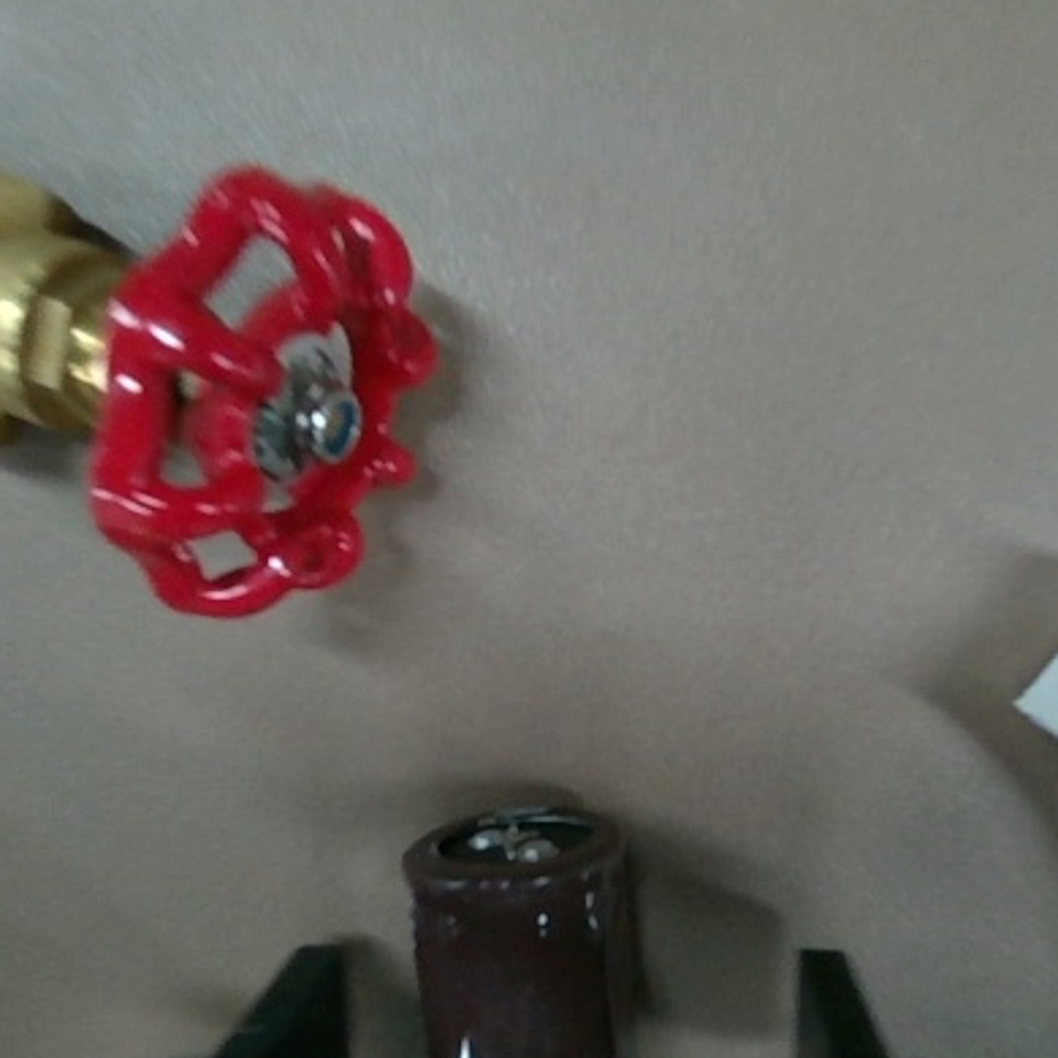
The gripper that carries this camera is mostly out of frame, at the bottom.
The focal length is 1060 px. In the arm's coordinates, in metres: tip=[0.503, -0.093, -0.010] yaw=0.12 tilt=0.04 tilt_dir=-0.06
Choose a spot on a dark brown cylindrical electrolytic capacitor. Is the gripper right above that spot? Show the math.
Dark brown cylindrical electrolytic capacitor: pixel (533, 1013)
Where the gripper would land: (569, 1030)
Offset right in the image: about -0.004 m
Offset up in the image: about 0.019 m
Image right, in the arm's axes = (cos(yaw), sin(yaw)) = (cos(0.12), sin(0.12)) = (0.993, 0.120)
Image up, in the arm's axes = (-sin(yaw), cos(yaw)) = (-0.120, 0.993)
Move = offset right * image right + offset up * image up = -0.004 * (0.993, 0.120) + 0.019 * (-0.120, 0.993) = (-0.006, 0.018) m
Target = tip + move = (0.503, -0.093) + (-0.006, 0.018) = (0.497, -0.075) m
Length of the move = sqrt((-0.006)^2 + 0.018^2) = 0.019 m
Lined up (within 0.02 m)? 0.019 < 0.02, so yes
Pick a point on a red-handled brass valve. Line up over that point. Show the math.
Red-handled brass valve: pixel (196, 378)
Where the gripper would land: (569, 1030)
Offset right in the image: about -0.033 m
Offset up in the image: about 0.094 m
Image right, in the arm's axes = (cos(yaw), sin(yaw)) = (cos(0.12), sin(0.12)) = (0.993, 0.120)
Image up, in the arm's axes = (-sin(yaw), cos(yaw)) = (-0.120, 0.993)
Move = offset right * image right + offset up * image up = -0.033 * (0.993, 0.120) + 0.094 * (-0.120, 0.993) = (-0.044, 0.089) m
Target = tip + move = (0.503, -0.093) + (-0.044, 0.089) = (0.459, -0.004) m
Length of the move = sqrt((-0.044)^2 + 0.089^2) = 0.099 m
Lined up already (within 0.02 m)? 0.099 >= 0.02, so no
